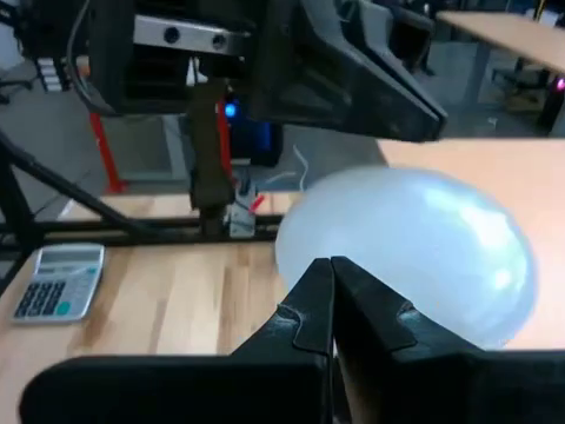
(1) Range to the spot at pixel (67,159)? Spell it out.
Solution: two hundred fifty-nine centimetres
(2) What depth would a depth sensor at the camera report for the spot at pixel (139,204)? Spell it out.
Solution: ninety-one centimetres
(3) Does the spot at pixel (115,38) fall at a range of less than 10 centimetres from the camera? Reply YES or NO.
Solution: NO
(4) distance camera the spot at pixel (319,265)
Spell it out.
Solution: ten centimetres
(5) Say which is more distant from the camera: the spot at pixel (185,67) or the spot at pixel (264,316).
Solution: the spot at pixel (264,316)
(6) How far away does the spot at pixel (340,97) sit from the point where this was shot? Spell it out.
Solution: fifteen centimetres
(7) If you measured straight from the spot at pixel (185,67) to the spot at pixel (340,97) with a ruler, what would you get? Spell it out.
Solution: six centimetres
